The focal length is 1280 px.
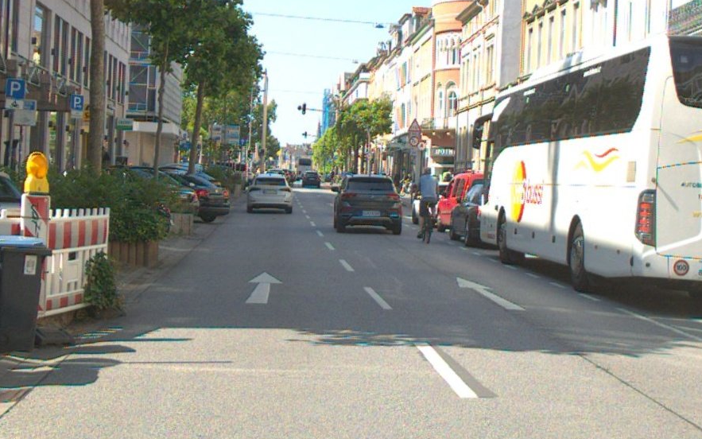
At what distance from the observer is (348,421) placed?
8.20 meters

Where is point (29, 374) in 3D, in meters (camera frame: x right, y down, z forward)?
(-2.49, 1.14, 9.86)

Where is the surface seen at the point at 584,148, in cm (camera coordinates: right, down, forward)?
(352, -103, 1950)

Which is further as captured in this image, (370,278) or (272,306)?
(370,278)

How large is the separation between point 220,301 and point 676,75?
634 cm

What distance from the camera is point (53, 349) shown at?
11178 mm

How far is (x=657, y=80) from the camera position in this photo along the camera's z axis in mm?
16443

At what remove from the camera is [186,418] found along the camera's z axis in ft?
26.8

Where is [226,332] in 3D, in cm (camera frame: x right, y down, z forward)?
(-121, 104, 1248)

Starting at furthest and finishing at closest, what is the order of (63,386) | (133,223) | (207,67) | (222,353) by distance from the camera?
(207,67)
(133,223)
(222,353)
(63,386)

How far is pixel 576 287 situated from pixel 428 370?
32.3ft

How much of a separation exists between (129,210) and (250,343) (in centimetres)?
991

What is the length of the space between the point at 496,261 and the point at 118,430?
1840 cm

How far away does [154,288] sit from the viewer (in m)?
17.1

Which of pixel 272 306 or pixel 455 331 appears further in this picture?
pixel 272 306

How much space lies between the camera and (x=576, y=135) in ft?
66.5

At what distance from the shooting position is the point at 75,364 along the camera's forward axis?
10.3 m

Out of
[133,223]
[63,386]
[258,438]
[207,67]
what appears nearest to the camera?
[258,438]

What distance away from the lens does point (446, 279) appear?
64.1 feet

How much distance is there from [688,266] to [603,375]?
21.8 ft

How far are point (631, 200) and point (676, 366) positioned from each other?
5975 millimetres

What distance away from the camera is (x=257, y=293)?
1663cm

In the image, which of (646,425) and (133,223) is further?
(133,223)
